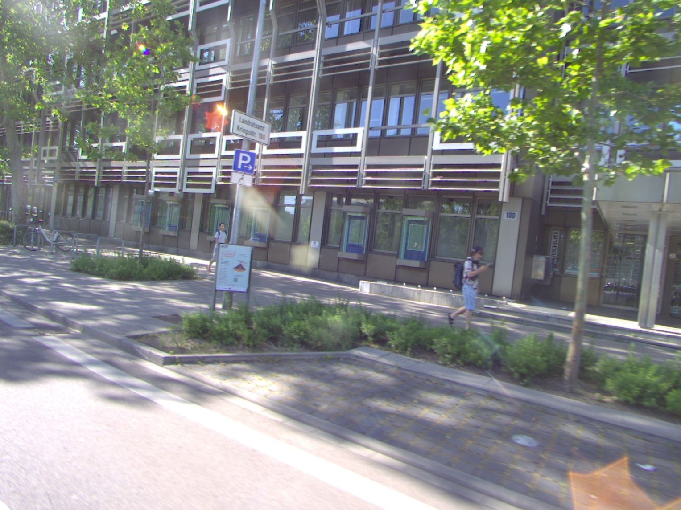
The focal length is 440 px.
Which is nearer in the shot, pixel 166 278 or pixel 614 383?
pixel 614 383

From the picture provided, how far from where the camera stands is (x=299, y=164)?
55.9 feet

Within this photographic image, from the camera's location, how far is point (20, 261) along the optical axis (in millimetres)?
13630

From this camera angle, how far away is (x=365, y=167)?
1540 cm

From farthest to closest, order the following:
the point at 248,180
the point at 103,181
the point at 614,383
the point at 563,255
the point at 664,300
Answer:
the point at 103,181, the point at 563,255, the point at 664,300, the point at 248,180, the point at 614,383

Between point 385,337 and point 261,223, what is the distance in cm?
1251

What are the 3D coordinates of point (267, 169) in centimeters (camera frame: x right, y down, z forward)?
(-305, -346, 1864)

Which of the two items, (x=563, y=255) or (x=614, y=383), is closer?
(x=614, y=383)

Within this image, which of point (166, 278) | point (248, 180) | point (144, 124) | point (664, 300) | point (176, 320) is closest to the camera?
point (176, 320)

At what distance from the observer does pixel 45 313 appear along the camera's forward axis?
713 centimetres

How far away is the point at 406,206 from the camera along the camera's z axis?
15.6 m

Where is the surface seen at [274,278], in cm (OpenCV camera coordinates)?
(-239, 81, 1605)

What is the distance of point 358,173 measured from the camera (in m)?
15.5

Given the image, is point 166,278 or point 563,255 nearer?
point 166,278

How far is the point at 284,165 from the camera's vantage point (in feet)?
57.6

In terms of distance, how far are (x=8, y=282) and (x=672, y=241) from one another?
17911mm

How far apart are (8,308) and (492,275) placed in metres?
12.0

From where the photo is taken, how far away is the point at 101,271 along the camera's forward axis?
39.5 ft

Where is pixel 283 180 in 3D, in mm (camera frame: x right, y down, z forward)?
(-2410, -3035, 18836)

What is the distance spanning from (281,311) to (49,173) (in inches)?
1338

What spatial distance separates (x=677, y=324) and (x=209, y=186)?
19.0 m

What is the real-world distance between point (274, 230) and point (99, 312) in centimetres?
1205

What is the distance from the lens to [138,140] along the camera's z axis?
1192 centimetres
